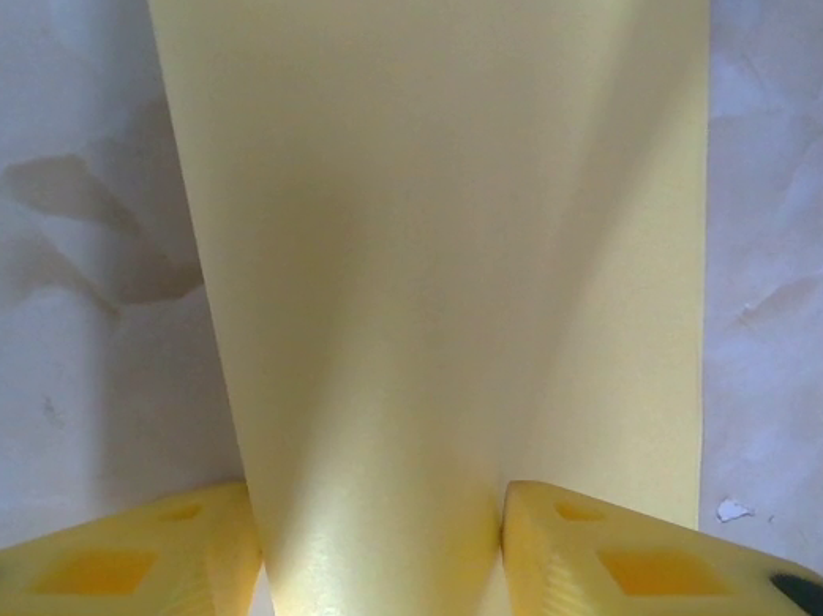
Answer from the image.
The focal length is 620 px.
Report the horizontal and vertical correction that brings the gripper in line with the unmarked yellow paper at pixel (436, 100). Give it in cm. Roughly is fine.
Right by 1 centimeter; up by 6 centimeters
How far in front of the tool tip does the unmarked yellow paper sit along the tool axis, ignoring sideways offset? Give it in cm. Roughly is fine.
2 centimeters
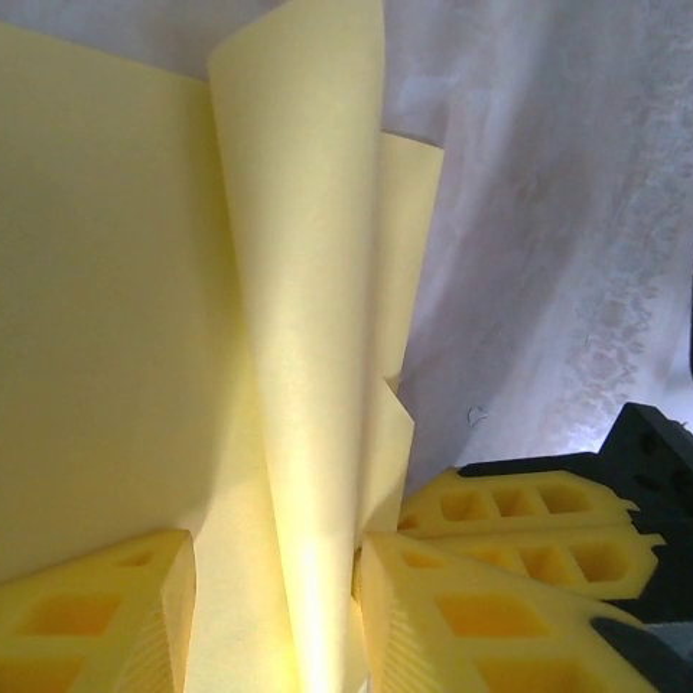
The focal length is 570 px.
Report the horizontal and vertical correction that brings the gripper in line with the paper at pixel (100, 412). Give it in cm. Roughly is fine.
Left by 2 centimeters; up by 3 centimeters
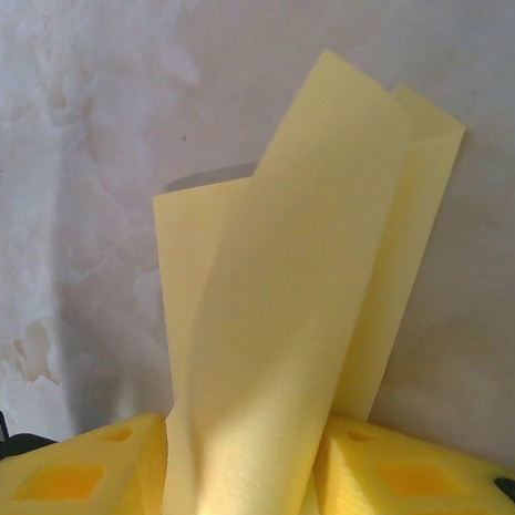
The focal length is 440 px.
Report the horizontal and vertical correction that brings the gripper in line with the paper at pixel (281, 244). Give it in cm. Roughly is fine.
Right by 1 centimeter; up by 4 centimeters
